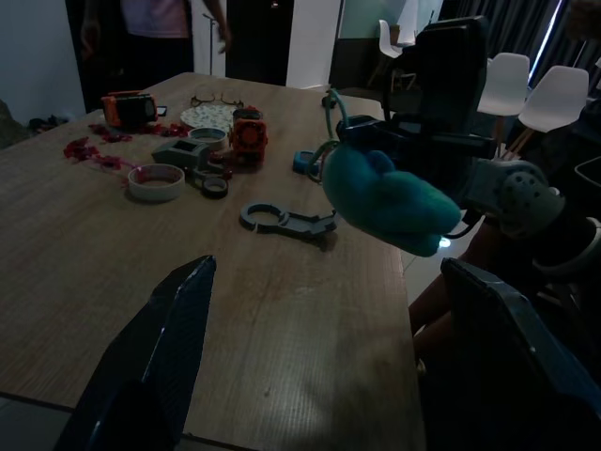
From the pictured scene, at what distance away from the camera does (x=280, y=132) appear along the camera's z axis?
866 millimetres

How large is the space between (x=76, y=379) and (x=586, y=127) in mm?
1030

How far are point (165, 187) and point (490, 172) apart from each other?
418 mm

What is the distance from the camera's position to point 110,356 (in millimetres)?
68

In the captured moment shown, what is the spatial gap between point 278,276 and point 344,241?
0.384 feet

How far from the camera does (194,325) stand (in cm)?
8.9

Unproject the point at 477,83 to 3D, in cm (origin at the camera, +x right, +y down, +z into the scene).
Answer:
(11.9, -9.9, 26.5)

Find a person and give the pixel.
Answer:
[155,27]

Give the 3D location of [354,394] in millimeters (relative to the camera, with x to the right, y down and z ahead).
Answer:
(39, 139, 314)

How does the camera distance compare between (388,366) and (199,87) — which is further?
(199,87)

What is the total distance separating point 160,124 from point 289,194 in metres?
0.354

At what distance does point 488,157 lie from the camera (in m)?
0.252

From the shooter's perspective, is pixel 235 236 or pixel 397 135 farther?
pixel 235 236

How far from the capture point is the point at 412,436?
11.34 inches

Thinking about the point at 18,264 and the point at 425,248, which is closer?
the point at 425,248

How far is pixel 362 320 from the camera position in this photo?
1.268 feet

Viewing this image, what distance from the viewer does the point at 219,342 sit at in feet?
1.126

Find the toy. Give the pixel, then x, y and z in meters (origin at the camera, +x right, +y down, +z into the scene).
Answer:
(386, 194), at (0.047, -0.018, 0.227)

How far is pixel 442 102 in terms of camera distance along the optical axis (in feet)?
0.925
